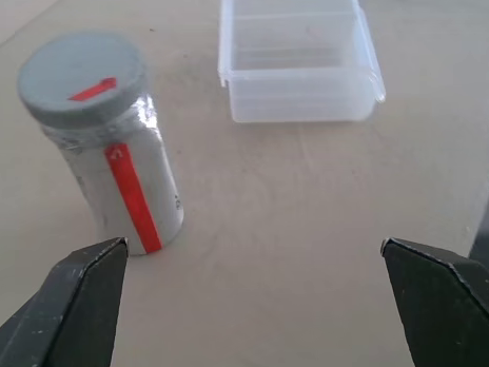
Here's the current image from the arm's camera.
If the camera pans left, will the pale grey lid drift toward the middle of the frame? yes
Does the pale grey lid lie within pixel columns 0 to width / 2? yes
